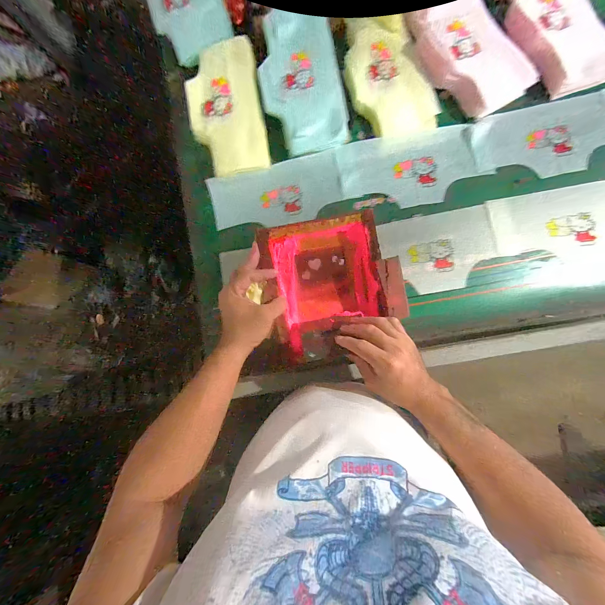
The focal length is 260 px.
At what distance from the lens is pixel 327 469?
0.28 m

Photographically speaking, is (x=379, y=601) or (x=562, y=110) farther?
(x=562, y=110)

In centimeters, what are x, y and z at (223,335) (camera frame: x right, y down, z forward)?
(-12.0, 5.1, 39.1)

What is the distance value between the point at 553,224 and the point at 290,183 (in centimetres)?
52.1

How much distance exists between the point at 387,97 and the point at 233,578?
0.74 meters

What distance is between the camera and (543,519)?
294mm

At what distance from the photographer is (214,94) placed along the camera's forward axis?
0.54 metres

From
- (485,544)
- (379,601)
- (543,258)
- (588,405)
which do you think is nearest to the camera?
(379,601)

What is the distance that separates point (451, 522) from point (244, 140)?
658mm

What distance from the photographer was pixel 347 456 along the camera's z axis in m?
0.29

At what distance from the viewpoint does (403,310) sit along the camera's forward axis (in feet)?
1.46

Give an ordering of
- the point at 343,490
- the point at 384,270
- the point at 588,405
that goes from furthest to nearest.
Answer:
the point at 588,405
the point at 384,270
the point at 343,490

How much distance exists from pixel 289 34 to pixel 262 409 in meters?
0.76

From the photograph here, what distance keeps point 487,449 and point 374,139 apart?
576 mm

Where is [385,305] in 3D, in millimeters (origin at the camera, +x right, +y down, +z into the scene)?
(143, 6, 443)

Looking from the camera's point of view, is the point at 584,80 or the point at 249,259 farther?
the point at 584,80

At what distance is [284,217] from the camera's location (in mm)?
543

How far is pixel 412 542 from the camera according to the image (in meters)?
0.21

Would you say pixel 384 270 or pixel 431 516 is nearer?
pixel 431 516

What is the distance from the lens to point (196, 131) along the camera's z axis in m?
0.52

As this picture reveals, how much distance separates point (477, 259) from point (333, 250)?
283 millimetres

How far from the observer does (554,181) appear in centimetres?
52.6

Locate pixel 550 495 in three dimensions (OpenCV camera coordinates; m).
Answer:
(0.293, 0.228, 0.304)
